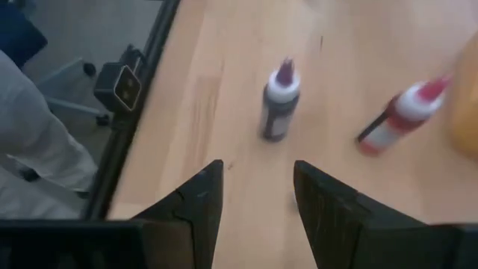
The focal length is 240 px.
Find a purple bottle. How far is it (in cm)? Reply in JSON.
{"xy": [281, 90], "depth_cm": 21.0}
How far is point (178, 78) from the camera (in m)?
0.33
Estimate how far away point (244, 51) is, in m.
0.35
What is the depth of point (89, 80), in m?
1.31
